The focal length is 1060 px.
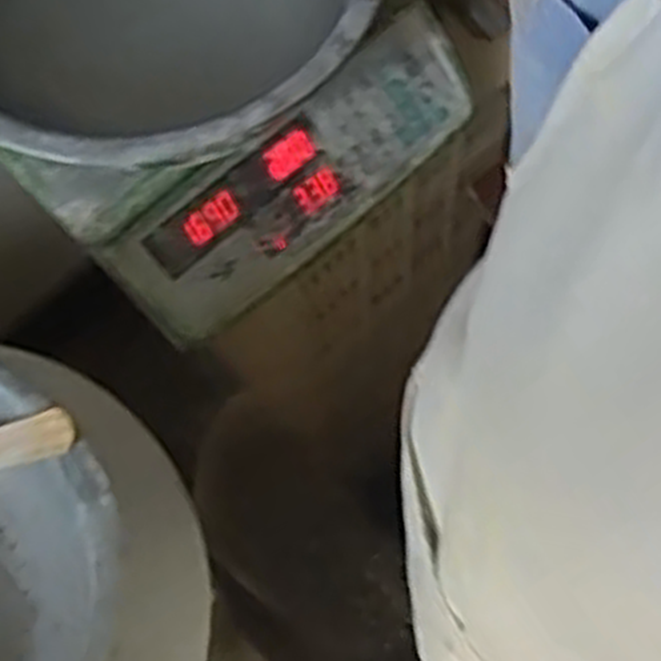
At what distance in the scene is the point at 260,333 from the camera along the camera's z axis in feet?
3.47

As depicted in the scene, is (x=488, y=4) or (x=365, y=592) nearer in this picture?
(x=488, y=4)

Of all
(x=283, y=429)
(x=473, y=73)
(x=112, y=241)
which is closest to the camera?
(x=112, y=241)

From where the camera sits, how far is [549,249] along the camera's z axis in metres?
0.33

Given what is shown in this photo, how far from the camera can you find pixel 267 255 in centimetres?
82.0

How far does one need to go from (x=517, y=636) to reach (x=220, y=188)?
1.518 feet

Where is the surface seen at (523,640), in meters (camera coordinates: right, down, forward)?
(0.083, 0.134, 0.443)

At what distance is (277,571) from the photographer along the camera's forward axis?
4.228ft

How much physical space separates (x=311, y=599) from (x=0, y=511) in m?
0.71

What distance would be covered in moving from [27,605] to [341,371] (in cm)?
60.9

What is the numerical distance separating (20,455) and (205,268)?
24.9cm

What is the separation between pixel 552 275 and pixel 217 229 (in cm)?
51.0

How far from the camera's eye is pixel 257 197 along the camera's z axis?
81.7 centimetres

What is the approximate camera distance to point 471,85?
0.89m

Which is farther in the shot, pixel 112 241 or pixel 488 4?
pixel 488 4

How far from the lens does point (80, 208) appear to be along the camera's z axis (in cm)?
76.6

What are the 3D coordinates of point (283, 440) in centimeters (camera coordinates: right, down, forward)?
(-5.7, 13.5, 128.3)

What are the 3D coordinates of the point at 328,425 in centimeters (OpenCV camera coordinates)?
(-0.2, 11.6, 126.9)

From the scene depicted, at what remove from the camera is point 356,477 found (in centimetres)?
133.7

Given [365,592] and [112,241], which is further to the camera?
[365,592]

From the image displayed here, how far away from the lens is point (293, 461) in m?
1.30

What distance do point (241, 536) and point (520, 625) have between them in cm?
87.0

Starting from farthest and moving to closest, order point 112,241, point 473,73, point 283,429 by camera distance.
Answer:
point 283,429 → point 473,73 → point 112,241
